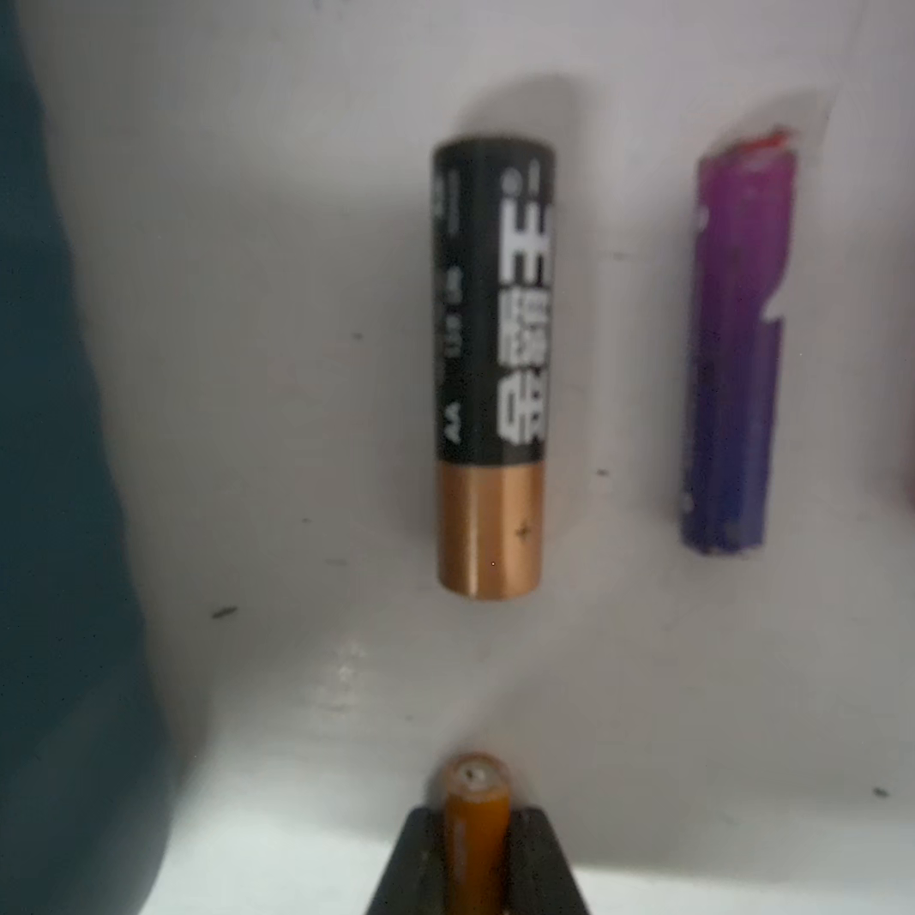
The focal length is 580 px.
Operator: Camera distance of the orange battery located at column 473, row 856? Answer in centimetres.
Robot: 8.5
